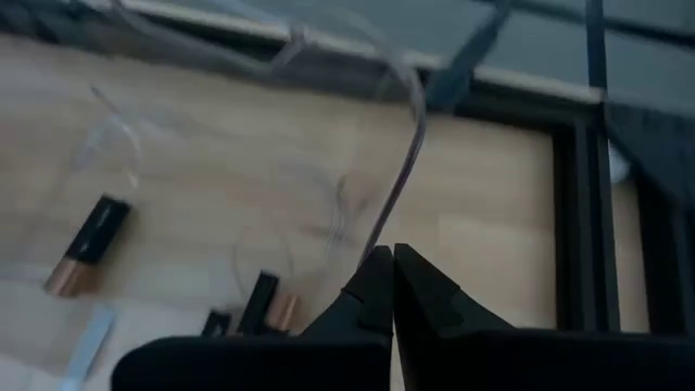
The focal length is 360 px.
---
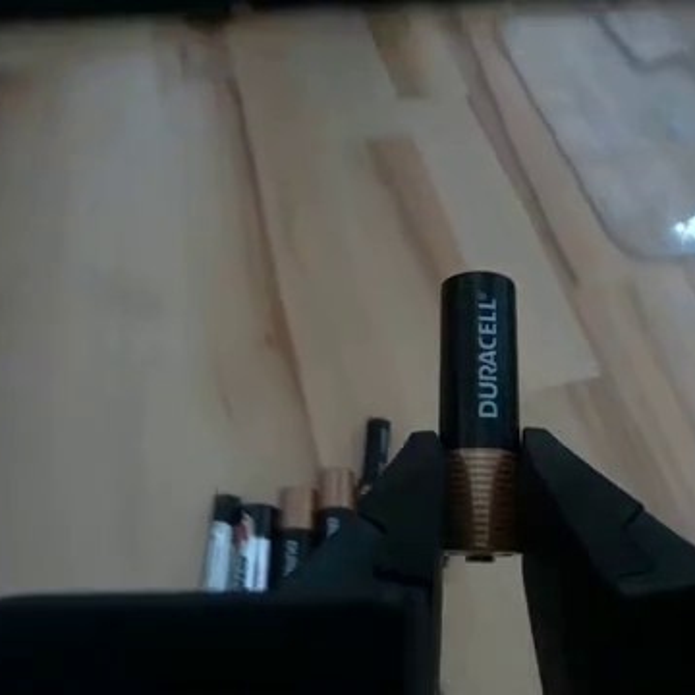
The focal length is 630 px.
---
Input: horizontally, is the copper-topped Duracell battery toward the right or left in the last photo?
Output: right
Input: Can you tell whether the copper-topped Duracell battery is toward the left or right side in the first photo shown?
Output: left
